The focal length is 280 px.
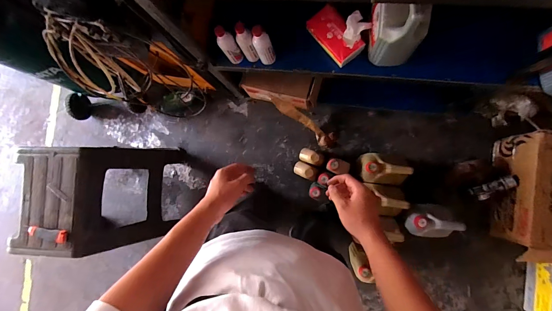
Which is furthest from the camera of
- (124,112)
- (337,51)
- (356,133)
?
(124,112)

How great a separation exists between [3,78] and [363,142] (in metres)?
2.153

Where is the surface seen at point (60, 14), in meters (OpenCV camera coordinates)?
(-0.592, -0.385, 0.761)

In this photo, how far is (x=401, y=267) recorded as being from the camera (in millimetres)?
433

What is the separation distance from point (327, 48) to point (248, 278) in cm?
73.7

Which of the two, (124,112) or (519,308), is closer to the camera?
(519,308)

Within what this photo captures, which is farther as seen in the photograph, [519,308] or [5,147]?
[5,147]

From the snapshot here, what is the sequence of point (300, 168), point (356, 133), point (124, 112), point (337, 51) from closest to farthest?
1. point (337, 51)
2. point (300, 168)
3. point (356, 133)
4. point (124, 112)

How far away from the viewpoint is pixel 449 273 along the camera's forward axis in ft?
4.189

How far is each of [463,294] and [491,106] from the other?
84.2 cm

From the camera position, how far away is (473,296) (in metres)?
1.252

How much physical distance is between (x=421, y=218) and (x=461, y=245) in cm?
42.4

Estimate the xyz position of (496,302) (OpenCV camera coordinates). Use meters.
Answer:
(0.983, 0.657, 1.239)

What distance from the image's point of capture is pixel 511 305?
1.228 metres

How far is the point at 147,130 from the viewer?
154.1cm

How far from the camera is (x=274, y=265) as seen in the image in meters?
0.410

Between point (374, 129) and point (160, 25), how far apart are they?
3.421 ft

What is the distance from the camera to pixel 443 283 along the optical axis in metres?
1.274

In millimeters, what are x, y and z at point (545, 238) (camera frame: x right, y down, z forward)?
(951, 291, 980)

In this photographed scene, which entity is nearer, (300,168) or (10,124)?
(300,168)

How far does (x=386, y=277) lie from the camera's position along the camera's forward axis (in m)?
0.435

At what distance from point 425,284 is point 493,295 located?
292mm

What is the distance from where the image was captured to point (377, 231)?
1.538 feet
